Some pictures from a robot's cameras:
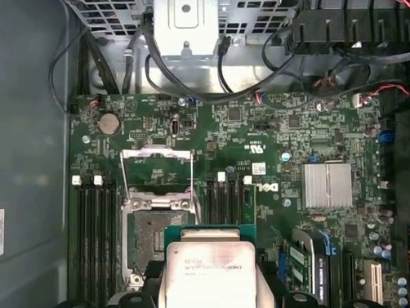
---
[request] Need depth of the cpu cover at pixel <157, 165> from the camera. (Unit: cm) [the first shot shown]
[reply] Maybe 31.5 centimetres.
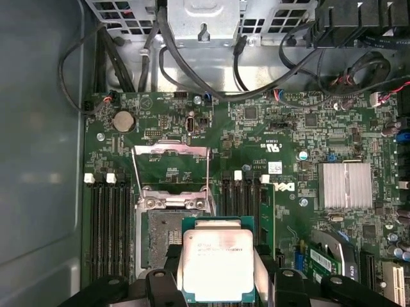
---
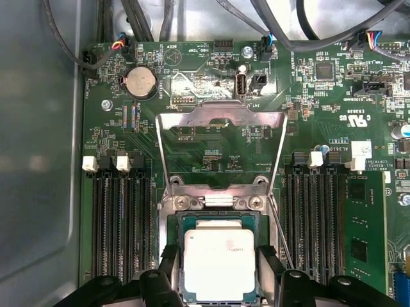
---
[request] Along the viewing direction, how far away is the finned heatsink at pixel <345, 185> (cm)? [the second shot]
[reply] 22.9 centimetres.
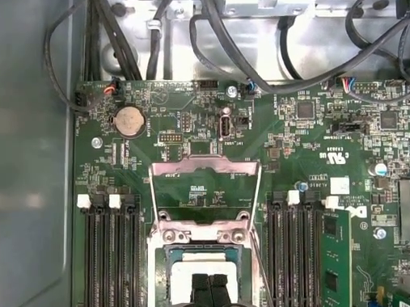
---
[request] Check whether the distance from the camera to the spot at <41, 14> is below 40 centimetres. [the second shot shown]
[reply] Yes.
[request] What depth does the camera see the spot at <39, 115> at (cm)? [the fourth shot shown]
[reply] That's 17.9 centimetres.
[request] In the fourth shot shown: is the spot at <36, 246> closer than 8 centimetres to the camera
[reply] No.
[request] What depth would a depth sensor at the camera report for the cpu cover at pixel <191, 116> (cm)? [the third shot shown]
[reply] 16.7 centimetres.
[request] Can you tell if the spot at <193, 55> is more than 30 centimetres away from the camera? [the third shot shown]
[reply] No.
